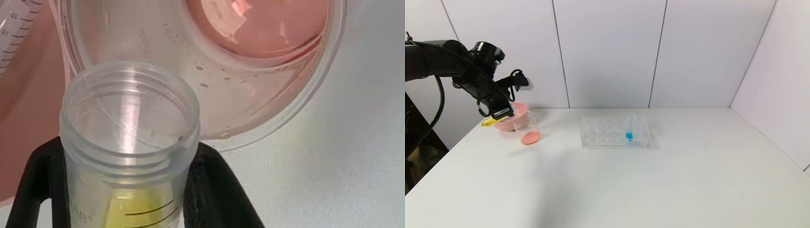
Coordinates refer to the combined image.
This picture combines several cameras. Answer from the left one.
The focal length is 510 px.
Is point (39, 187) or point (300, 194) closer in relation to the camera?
point (39, 187)

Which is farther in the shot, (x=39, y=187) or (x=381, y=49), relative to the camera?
(x=381, y=49)

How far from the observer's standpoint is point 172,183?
0.113 m

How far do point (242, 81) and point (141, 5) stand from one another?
63 mm

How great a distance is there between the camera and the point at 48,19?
27.2cm

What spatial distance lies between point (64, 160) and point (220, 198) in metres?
0.036

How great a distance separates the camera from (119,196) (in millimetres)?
109

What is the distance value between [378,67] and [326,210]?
7.3 centimetres

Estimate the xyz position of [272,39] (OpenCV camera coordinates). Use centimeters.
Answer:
(3.0, -3.3, 24.8)

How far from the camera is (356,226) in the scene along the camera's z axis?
0.263 meters

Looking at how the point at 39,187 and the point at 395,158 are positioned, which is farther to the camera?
the point at 395,158

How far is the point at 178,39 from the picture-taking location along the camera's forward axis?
26.1 cm

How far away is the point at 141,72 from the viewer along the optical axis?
0.121 m

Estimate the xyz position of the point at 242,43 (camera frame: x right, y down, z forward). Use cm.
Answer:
(1.7, -3.2, 25.2)

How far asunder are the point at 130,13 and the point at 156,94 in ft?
0.517

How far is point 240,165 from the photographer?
27.3 cm

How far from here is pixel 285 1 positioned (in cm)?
24.2
